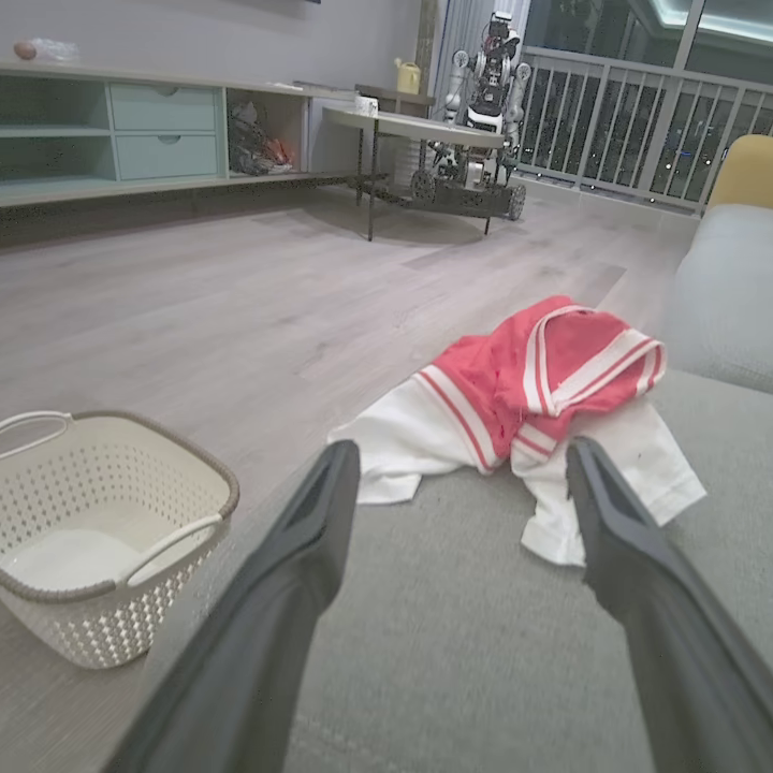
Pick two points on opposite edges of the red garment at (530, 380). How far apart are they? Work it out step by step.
Real span ≈ 12.9 cm
Endpoints: (463, 426), (619, 320)
Apparent span = √((619 - 463)² + (426 - 320)²) = 189 px
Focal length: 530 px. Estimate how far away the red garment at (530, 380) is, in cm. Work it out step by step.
Depth = focal length · real span / apparent span = 530 · 12.9 / 189 = 36.2 cm
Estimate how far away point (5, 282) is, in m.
1.365
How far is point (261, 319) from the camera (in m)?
1.410
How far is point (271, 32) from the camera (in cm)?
240.9
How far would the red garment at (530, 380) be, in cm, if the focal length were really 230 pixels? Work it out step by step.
Depth = focal length · real span / apparent span = 230 · 12.9 / 189 = 15.7 cm
